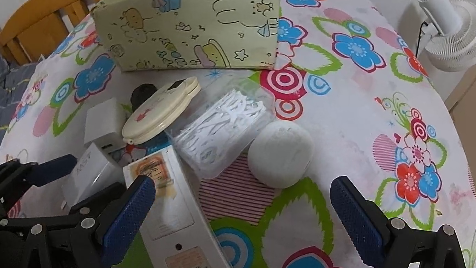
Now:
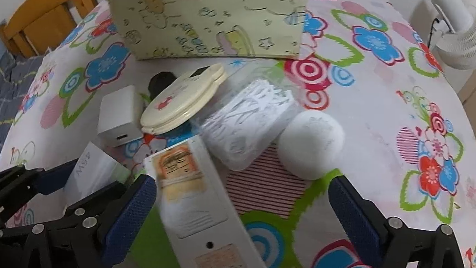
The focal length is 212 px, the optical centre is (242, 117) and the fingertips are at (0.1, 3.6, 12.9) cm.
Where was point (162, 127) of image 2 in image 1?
[139, 138]
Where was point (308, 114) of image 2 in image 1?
[278, 124]
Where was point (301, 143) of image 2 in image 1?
[270, 153]
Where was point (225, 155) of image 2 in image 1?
[197, 164]
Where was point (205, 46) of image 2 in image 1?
[184, 59]
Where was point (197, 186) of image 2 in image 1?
[169, 192]
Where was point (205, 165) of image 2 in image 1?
[176, 173]
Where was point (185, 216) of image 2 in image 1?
[157, 220]
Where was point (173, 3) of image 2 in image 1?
[151, 19]
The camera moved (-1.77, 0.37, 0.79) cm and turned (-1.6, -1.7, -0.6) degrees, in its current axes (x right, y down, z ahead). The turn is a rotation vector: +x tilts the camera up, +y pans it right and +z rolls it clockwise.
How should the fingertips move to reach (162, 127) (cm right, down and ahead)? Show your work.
Match in image 1: (139, 138)
Lens distortion: too large to triangulate
Estimated depth: about 14.6 cm
Right of the camera: about -5.7 cm
Down from the camera: about 0.7 cm
From the fingertips = (right, down, depth) - fingertips = (-5.7, 0.7, 14.6) - (0.1, 3.6, 12.9) = (-5.8, -2.9, 1.7) cm
Is that point where the fingertips would close? no
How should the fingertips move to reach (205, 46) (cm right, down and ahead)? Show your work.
Match in image 1: (184, 59)
Lens distortion: too large to triangulate
Estimated depth: about 20.9 cm
Right of the camera: about -3.8 cm
Down from the camera: about -7.3 cm
From the fingertips = (right, down, depth) - fingertips = (-3.8, -7.3, 20.9) - (0.1, 3.6, 12.9) = (-3.9, -10.9, 8.0) cm
Is that point where the fingertips would close? no
